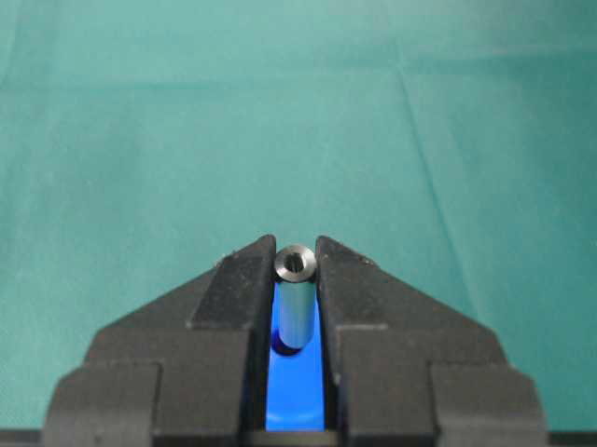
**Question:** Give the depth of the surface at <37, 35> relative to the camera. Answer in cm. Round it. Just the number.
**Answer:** 39

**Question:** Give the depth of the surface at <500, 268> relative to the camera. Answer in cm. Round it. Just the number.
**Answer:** 30

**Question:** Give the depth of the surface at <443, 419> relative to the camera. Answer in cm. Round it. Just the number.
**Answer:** 8

